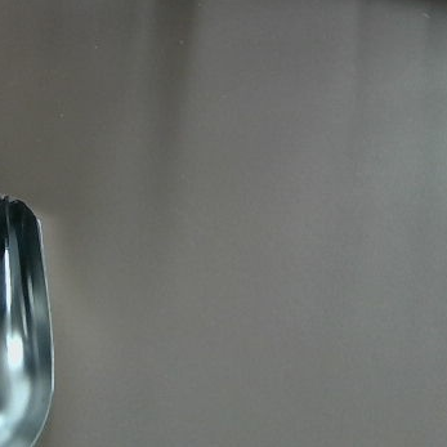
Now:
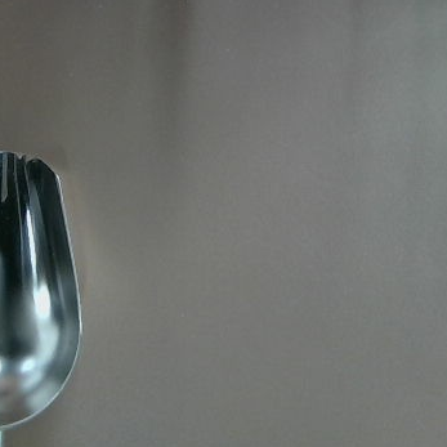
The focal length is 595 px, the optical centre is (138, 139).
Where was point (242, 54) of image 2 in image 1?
[240, 102]
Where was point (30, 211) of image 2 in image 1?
[8, 256]
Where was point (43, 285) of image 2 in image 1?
[16, 335]
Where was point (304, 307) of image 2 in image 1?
[297, 374]
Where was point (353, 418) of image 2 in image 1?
out of view
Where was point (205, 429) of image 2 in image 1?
out of view
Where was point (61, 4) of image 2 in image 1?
[55, 43]
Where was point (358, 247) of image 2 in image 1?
[357, 312]
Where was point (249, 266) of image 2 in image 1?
[239, 326]
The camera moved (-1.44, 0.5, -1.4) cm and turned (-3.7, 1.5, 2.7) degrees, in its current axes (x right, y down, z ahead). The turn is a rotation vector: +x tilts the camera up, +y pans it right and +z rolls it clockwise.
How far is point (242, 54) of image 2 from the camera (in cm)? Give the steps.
Same point in image 1: (240, 102)
Lens distortion: small
Corrected for the turn = (240, 102) rotated by (3.7, -1.5, -2.7) degrees = (222, 59)
Shift in x = 222 − 242 = -20 px
Pixels from centre = 222 − 138 = 84 px
Depth = (focal length × move right − pixels from centre × move ahead) ÷ shift = (595 × (-1.44) − 84 × (-1.4)) ÷ (-20) = (-856.8 − (-117.6)) ÷ (-20) = -739.2 ÷ (-20) = 37.0 cm
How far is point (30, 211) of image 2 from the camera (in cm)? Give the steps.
Same point in image 1: (8, 256)
Lens distortion: small
Corrected for the turn = (8, 256) rotated by (3.7, -1.5, -2.7) degrees = (-2, 223)
Shift in x = -2 − 30 = -32 px
Pixels from centre = -2 − 138 = -140 px
Depth = (focal length × move right − pixels from centre × move ahead) ÷ shift = (595 × (-1.44) − (-140) × (-1.4)) ÷ (-32) = (-856.8 − 196) ÷ (-32) = -1052.8 ÷ (-32) = 32.9 cm
